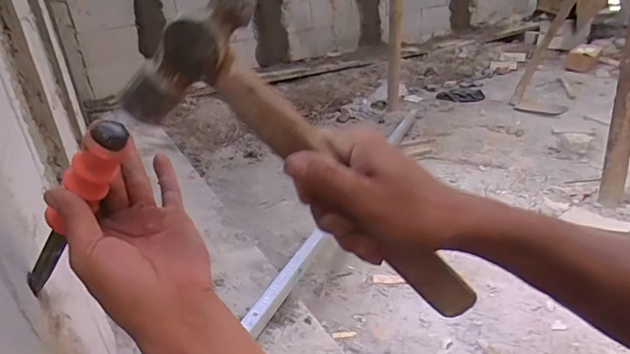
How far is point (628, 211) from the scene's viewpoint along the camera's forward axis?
4.528 ft

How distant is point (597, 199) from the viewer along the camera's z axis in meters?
1.454

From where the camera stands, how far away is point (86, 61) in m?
2.602

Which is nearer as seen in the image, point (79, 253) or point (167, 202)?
point (79, 253)

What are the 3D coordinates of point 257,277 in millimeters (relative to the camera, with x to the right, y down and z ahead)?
(-147, 257, 1166)

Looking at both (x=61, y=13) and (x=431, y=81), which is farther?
(x=431, y=81)

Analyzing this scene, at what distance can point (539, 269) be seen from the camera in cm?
31.2

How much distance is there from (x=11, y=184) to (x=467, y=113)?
202.6cm

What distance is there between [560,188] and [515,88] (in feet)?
3.646

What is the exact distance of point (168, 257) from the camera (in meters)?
0.327

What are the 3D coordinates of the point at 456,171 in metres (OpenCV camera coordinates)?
(0.541, -0.021, 1.741)

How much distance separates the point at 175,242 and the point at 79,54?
8.630 ft

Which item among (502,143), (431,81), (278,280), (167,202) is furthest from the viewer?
(431,81)

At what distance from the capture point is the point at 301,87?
2.856m

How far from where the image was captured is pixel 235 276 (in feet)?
3.827

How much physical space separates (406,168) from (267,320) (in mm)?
757

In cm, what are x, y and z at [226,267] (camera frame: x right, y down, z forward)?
(-23.2, 23.6, 119.0)

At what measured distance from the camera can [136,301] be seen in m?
0.297

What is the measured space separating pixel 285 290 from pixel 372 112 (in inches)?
60.91

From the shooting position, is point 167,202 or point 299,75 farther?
point 299,75

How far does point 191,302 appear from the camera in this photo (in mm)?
306

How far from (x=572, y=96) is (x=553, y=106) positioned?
0.182 metres

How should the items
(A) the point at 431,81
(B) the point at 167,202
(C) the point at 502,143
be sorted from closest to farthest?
(B) the point at 167,202, (C) the point at 502,143, (A) the point at 431,81
